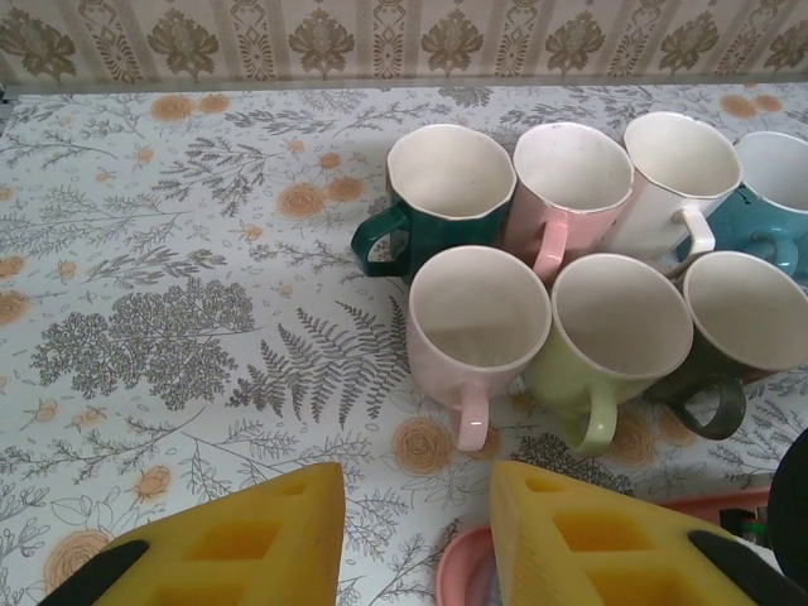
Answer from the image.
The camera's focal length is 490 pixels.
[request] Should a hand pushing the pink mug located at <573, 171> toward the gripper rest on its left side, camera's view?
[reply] no
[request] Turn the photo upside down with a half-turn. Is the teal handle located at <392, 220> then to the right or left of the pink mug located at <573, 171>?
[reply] right
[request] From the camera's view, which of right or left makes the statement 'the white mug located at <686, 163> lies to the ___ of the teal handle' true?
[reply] right
